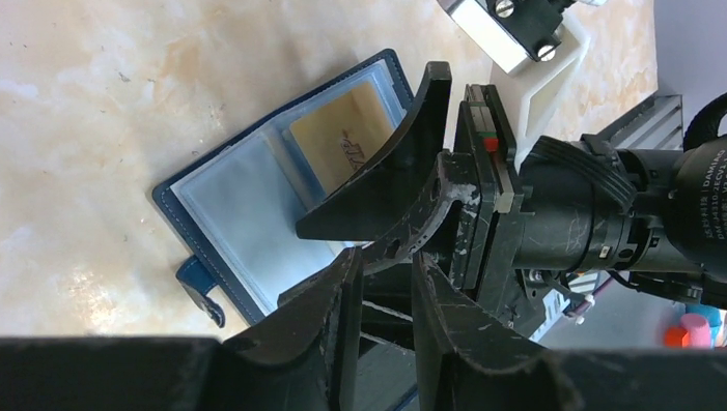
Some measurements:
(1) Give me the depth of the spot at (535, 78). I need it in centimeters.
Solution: 14.0 cm.
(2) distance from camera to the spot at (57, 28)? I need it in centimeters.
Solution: 19.3 cm.
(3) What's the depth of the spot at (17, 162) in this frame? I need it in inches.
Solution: 7.5 in.
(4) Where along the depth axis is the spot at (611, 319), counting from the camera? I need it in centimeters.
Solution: 54.4 cm.
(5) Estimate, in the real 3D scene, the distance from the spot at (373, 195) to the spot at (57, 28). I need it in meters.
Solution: 0.157 m.
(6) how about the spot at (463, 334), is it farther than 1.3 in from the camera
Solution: Yes.
